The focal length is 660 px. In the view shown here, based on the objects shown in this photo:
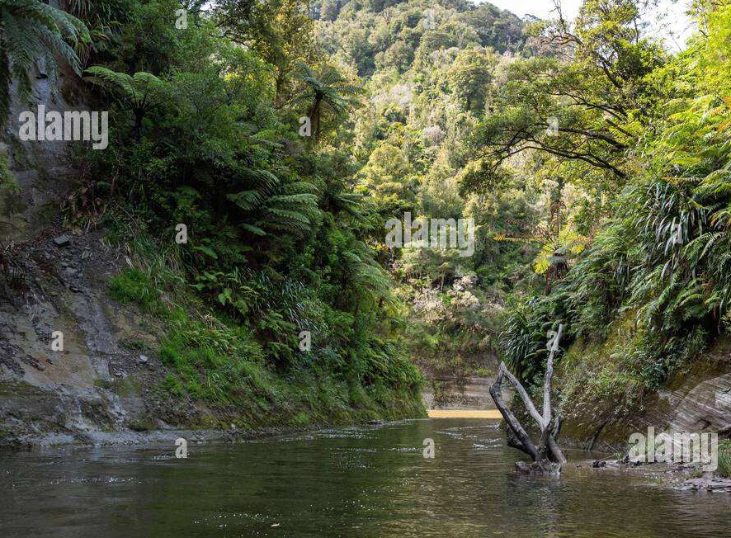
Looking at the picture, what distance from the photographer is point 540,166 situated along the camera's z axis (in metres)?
20.3

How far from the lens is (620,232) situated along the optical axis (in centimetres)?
1388

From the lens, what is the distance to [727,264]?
9.71 meters

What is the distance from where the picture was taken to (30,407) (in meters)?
10.5

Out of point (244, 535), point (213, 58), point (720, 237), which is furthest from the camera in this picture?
point (213, 58)

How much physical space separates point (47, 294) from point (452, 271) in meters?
35.1

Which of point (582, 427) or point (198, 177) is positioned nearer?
point (582, 427)

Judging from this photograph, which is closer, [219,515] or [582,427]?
[219,515]

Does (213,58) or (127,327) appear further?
(213,58)

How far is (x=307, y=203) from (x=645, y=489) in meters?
11.4

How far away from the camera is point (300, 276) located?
19017 millimetres

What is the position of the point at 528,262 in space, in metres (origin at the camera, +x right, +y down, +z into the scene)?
(10.39, -0.40, 41.43)

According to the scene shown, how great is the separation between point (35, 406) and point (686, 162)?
11.3 m

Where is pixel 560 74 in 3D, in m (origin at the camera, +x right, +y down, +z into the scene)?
(5.45, -5.43, 18.10)

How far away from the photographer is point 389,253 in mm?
31950

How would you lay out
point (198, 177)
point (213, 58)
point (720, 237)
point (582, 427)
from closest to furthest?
point (720, 237) → point (582, 427) → point (198, 177) → point (213, 58)

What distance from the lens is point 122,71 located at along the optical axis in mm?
16726

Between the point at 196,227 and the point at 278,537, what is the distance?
1226 cm

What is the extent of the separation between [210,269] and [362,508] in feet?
35.8

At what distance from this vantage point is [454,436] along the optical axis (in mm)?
16354

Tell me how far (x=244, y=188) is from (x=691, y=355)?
11.2 meters

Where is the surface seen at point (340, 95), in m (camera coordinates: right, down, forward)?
(-0.79, -5.74, 22.14)

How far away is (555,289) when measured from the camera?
1796 centimetres
